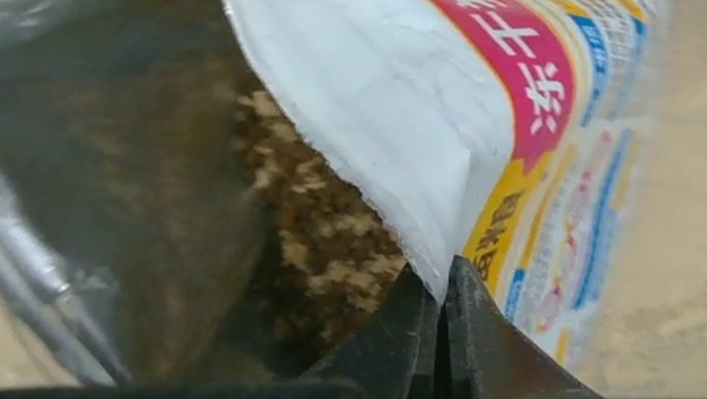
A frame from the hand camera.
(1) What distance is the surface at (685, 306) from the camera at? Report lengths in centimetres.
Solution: 48.1 cm
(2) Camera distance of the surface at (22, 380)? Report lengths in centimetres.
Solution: 44.9 cm
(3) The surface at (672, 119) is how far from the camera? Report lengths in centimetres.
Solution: 44.2 cm
